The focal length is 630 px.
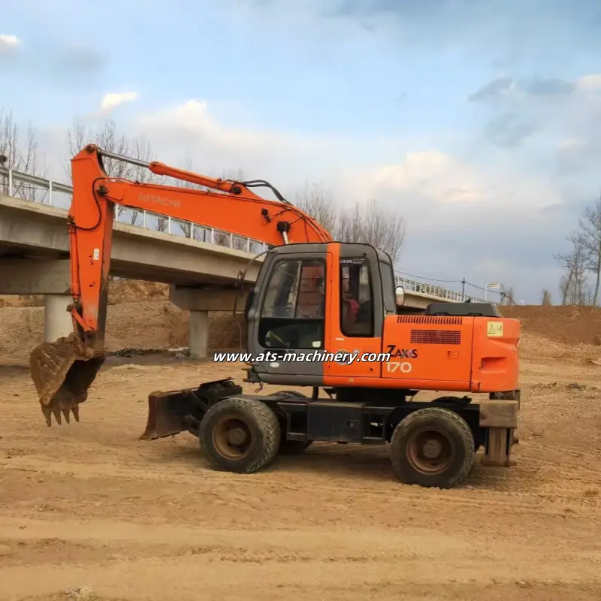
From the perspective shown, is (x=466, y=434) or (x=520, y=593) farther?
(x=466, y=434)

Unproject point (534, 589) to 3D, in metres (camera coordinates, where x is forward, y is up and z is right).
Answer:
(4.59, -2.10, 1.70)

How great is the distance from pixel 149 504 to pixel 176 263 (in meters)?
17.2

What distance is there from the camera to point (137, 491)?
22.4 feet

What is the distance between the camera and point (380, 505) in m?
6.48

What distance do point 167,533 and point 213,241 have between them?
1956 centimetres

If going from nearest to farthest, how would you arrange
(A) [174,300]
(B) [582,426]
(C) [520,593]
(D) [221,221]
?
(C) [520,593], (D) [221,221], (B) [582,426], (A) [174,300]

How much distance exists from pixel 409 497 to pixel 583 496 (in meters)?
1.96

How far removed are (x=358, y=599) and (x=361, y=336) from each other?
355 centimetres

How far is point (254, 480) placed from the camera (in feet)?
24.1

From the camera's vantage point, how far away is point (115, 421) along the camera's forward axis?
1141 cm

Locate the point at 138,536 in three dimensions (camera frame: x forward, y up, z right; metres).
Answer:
(5.47, -2.05, -1.40)

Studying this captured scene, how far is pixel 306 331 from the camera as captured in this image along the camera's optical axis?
762 cm

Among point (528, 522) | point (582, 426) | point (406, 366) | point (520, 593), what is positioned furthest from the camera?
point (582, 426)

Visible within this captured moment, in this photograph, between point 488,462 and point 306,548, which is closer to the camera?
point 306,548

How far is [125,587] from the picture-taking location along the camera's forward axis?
4.48 metres

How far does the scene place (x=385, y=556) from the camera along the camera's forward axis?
16.8 feet

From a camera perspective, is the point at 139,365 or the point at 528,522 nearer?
the point at 528,522

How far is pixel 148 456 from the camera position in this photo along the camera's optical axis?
28.2ft

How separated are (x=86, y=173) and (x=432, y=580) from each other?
705cm

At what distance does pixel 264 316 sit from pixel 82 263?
2900 mm

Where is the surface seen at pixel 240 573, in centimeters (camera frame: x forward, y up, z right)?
(476, -206, -45)

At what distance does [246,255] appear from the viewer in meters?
26.2
